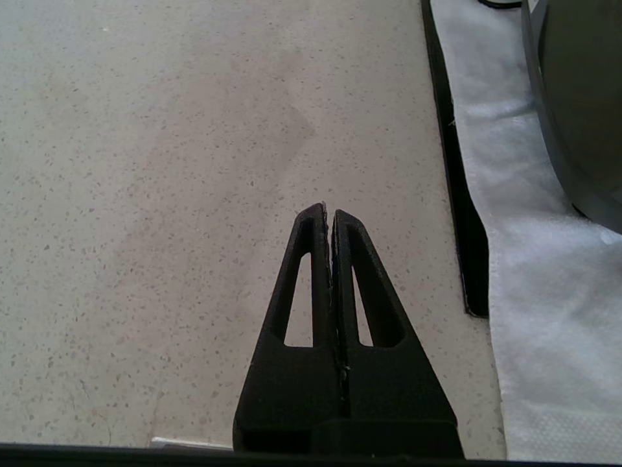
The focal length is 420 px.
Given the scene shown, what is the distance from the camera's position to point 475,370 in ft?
0.985

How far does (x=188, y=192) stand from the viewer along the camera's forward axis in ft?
1.198

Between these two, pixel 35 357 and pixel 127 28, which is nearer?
pixel 35 357

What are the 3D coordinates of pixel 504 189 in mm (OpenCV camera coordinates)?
(164, -38, 370)

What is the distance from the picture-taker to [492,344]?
311mm

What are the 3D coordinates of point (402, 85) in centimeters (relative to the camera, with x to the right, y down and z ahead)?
(9.9, -16.1, 46.8)

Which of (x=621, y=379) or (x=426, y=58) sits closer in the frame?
(x=621, y=379)

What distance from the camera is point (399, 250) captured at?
1.143 feet

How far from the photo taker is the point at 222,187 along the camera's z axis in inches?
14.62

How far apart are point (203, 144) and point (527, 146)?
29.8 cm

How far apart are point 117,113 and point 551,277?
0.418 m

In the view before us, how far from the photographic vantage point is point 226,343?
297mm

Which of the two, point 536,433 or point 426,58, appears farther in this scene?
point 426,58

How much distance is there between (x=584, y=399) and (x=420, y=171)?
217 millimetres

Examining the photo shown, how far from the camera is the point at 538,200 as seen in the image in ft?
1.187

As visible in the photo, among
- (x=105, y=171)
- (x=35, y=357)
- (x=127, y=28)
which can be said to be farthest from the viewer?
(x=127, y=28)

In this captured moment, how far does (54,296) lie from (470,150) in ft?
1.226

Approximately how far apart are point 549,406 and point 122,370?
293 millimetres

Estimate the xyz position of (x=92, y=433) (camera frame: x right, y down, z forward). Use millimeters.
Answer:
(-142, 130, 260)

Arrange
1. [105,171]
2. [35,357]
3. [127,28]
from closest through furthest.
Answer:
[35,357]
[105,171]
[127,28]

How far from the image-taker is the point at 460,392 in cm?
29.2

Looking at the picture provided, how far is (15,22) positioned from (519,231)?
23.76 inches

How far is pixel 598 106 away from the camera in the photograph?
0.950ft
